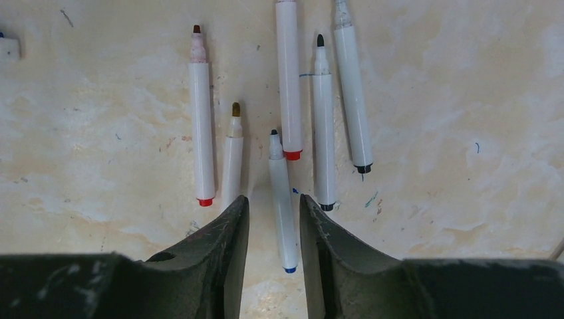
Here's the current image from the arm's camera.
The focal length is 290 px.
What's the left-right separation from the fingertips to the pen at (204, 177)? 3.5cm to the left
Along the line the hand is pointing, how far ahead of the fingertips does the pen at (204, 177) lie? About 0.7cm
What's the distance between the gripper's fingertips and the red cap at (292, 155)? About 2.5cm
